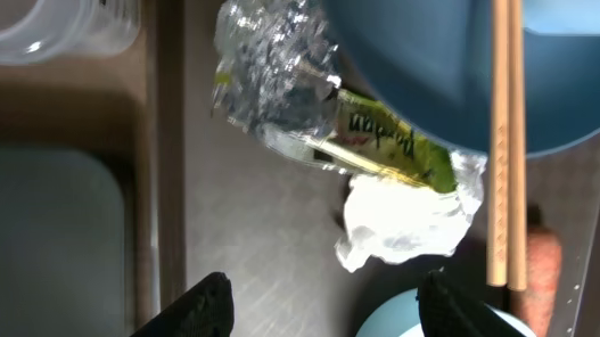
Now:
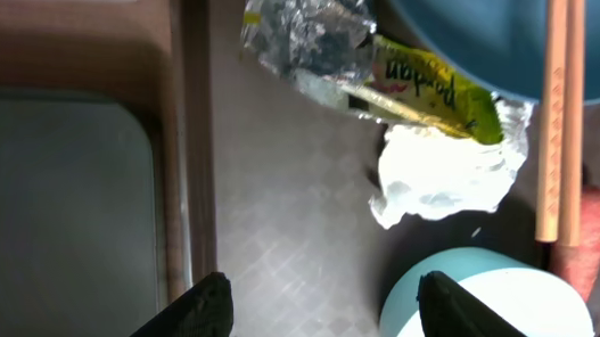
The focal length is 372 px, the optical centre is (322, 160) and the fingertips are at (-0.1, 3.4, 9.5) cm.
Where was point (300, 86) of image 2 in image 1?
[267, 140]
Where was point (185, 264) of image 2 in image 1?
[153, 306]
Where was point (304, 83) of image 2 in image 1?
[271, 137]
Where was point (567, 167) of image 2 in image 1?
[513, 215]
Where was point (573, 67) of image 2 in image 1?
[514, 125]
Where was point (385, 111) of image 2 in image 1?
[346, 163]
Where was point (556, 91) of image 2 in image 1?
[501, 146]
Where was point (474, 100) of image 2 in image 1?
[431, 150]
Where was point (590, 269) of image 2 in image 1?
[545, 306]
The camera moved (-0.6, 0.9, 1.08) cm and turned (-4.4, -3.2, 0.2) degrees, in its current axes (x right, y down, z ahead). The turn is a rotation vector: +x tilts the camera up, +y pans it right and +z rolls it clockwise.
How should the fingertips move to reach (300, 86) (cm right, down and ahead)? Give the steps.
Match in image 1: (267, 140)
Lens distortion: small
Corrected for the turn = (267, 140) rotated by (4.4, 3.2, -0.2) degrees = (288, 112)
Disparity in y = 112 − 86 = 26 px
Pixels from centre = 112 − 160 = -48 px
Depth = (focal length × move down − pixels from centre × move ahead) / disparity = (372 × 0.9 − (-48) × 1.08) / 26 = (334.8 − (-51.84)) / 26 = 386.64 / 26 = 14.9 cm
Right of the camera = (x − centre x) × depth / focal length = (300 − 322) × 14.9 / 372 = -0.9 cm
Down from the camera = (y − centre y) × depth / focal length = (86 − 160) × 14.9 / 372 = -3.0 cm
Offset = (right, down, depth) − fingertips = (-0.9, -3.0, 14.9) − (-0.1, 3.4, 9.5) = (-0.8, -6.4, 5.4) cm
Between the fingers? no
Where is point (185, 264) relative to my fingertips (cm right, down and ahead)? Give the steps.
Match in image 1: (153, 306)
Lens distortion: small
Corrected for the turn = (153, 306) rotated by (4.4, 3.2, -0.2) degrees = (182, 272)
Disparity in y = 272 − 264 = 8 px, too small to triangulate
Estimated depth ≈ 19.9 cm
Right of the camera = (x − centre x) × depth / focal length = (185 − 322) × 19.9 / 372 = -7.3 cm
Down from the camera = (y − centre y) × depth / focal length = (264 − 160) × 19.9 / 372 = 5.6 cm
Offset = (right, down, depth) − fingertips = (-7.3, 5.6, 19.9) − (-0.1, 3.4, 9.5) = (-7.2, 2.2, 10.4) cm
Between the fingers? no
